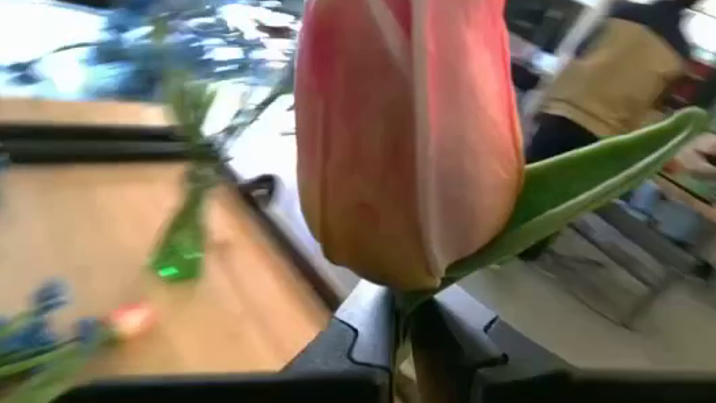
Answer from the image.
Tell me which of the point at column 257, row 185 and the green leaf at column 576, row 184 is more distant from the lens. the point at column 257, row 185
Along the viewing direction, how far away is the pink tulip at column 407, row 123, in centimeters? 7.6 cm
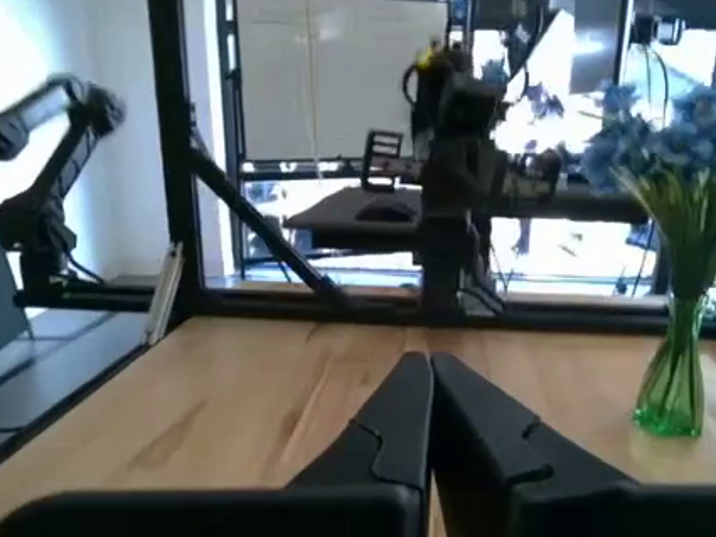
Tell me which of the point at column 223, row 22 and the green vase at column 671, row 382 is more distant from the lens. the point at column 223, row 22
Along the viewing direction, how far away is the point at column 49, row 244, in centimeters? 81.6 cm
